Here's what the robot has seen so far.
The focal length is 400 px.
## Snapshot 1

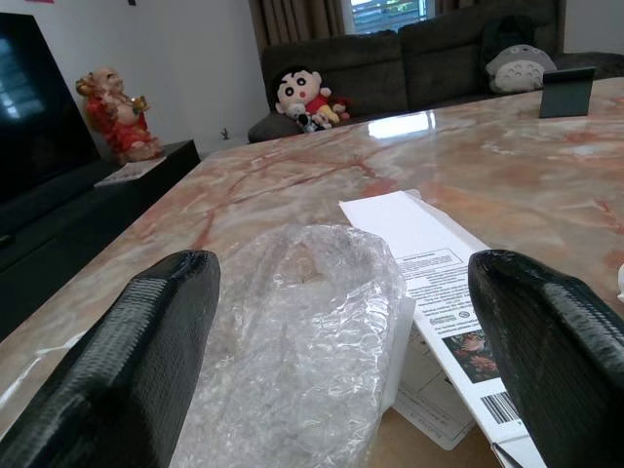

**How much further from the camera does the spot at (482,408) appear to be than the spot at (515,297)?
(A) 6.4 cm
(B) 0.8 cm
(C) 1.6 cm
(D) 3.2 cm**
(A) 6.4 cm

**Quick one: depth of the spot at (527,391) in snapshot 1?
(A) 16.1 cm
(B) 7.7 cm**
(B) 7.7 cm

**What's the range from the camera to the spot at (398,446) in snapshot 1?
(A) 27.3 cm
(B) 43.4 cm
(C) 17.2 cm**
(C) 17.2 cm

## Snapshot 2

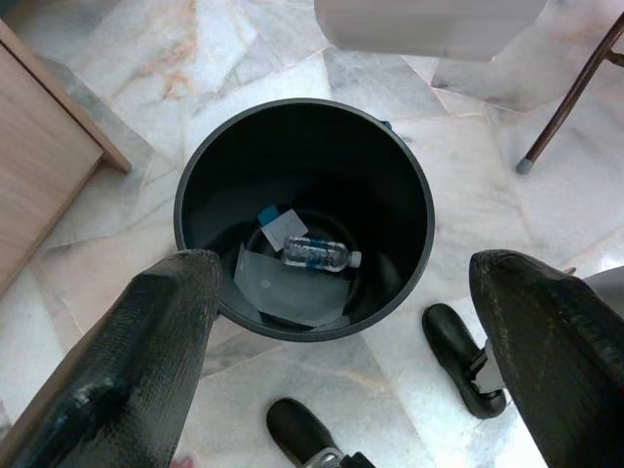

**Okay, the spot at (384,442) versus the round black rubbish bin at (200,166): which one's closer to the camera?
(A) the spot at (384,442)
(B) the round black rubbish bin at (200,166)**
(B) the round black rubbish bin at (200,166)

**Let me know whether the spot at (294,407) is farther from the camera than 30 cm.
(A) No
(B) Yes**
(B) Yes

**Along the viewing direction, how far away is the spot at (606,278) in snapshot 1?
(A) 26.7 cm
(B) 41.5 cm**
(A) 26.7 cm

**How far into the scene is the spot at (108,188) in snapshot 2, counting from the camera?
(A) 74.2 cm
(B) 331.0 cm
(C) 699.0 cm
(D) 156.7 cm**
(A) 74.2 cm

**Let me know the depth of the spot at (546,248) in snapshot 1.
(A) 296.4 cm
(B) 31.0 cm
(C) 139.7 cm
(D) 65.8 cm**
(B) 31.0 cm

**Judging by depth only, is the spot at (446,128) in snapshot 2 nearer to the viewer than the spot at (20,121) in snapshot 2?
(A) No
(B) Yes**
(A) No

